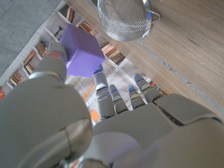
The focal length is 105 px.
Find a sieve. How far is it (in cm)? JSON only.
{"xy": [123, 18], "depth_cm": 20.3}
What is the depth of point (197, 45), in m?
0.176
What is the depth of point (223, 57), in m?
0.158
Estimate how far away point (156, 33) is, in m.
0.236
